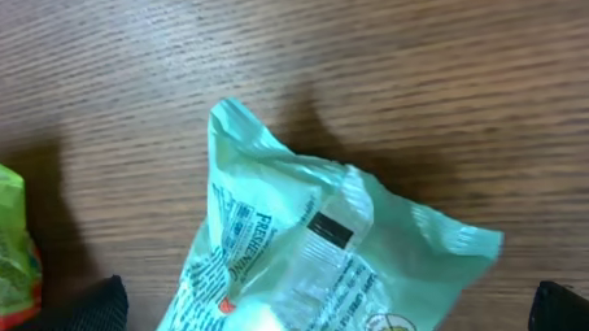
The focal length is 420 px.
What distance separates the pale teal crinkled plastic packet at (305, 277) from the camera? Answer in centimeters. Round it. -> Measured from the camera, the pale teal crinkled plastic packet at (305, 277) is 10 cm away.
